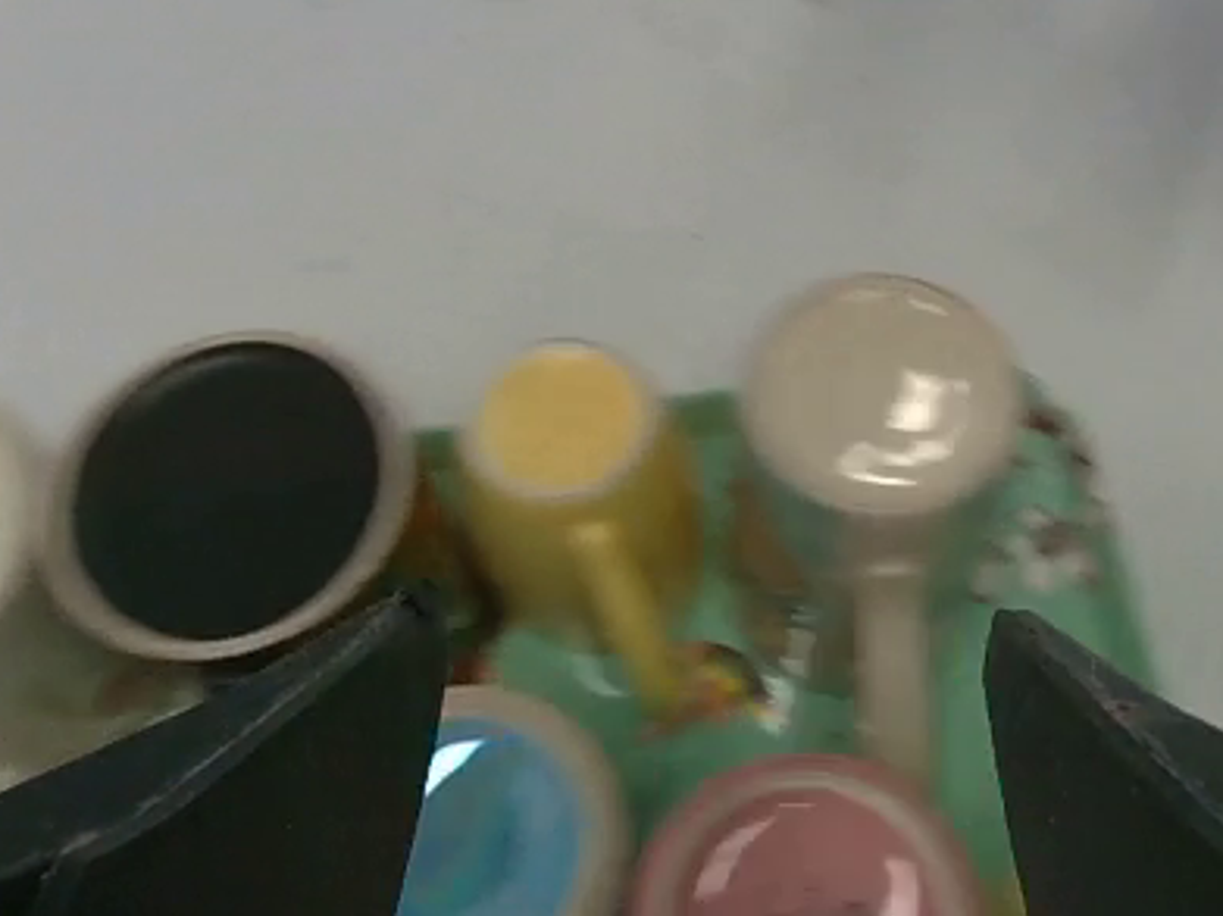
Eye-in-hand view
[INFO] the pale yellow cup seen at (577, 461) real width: 8 centimeters.
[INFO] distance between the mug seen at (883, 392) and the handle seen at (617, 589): 10 centimeters.
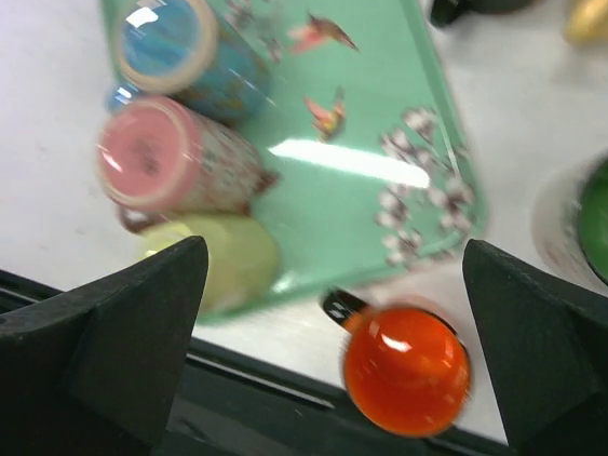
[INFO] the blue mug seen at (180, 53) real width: 8 centimeters.
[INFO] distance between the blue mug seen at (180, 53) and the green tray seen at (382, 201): 20 centimeters.
